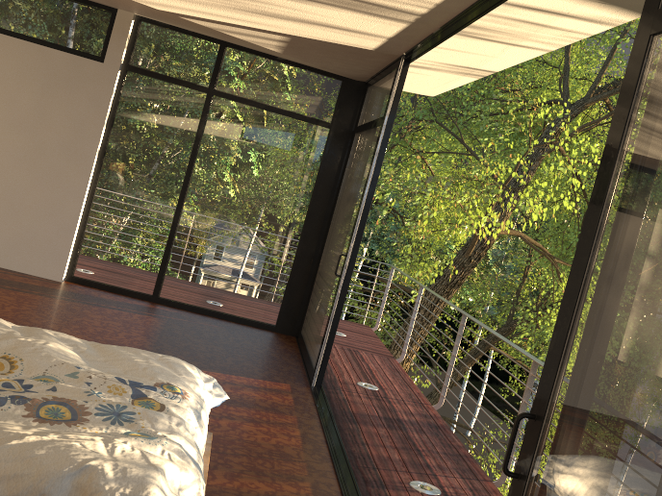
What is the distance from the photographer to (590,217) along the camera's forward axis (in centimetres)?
210

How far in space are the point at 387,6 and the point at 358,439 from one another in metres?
2.54

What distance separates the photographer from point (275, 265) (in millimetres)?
8021

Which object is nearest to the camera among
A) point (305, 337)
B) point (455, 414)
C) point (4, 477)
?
point (4, 477)

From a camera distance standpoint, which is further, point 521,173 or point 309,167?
point 521,173

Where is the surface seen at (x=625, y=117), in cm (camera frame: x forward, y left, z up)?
(204, -72, 32)

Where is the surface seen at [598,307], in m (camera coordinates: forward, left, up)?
(1.95, -0.62, -0.14)

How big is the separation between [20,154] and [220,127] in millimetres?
1745

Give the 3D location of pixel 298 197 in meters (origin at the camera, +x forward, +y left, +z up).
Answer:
(7.99, 0.30, 0.47)

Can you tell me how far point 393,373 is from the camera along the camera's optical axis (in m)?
7.54

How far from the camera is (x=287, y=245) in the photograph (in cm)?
802

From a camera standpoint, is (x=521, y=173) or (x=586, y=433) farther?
(x=521, y=173)

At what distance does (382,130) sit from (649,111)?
166 inches

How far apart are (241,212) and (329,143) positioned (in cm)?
105

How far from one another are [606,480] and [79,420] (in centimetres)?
152

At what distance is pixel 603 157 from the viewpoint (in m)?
2.12

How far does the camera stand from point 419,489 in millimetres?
4515

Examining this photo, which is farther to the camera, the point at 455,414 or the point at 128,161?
the point at 455,414

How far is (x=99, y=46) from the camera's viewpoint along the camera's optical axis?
7.67m

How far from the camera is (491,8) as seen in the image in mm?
4076

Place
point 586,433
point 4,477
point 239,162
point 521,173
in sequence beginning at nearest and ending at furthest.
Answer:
point 586,433
point 4,477
point 239,162
point 521,173

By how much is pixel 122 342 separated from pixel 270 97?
286 cm

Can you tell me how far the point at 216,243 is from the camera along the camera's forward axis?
795 cm
